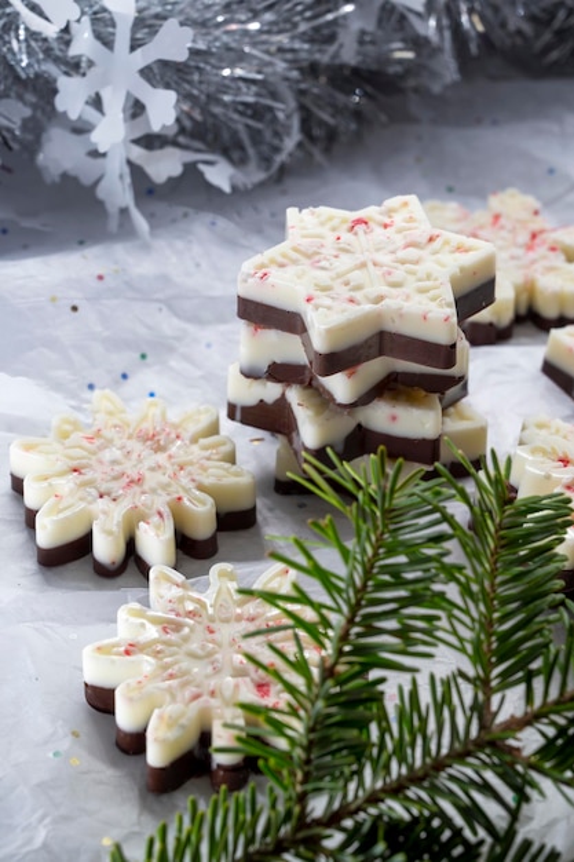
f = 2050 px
Determine whether the stack of chocolate snowflakes is narrower than 7in.
yes
The snowflake-shaped chocolate @ [368, 284] — how long is it? Give it in inches.
2.8in
depth of the snowflake-shaped chocolate @ [368, 284]
Give it in inches.
22.8in
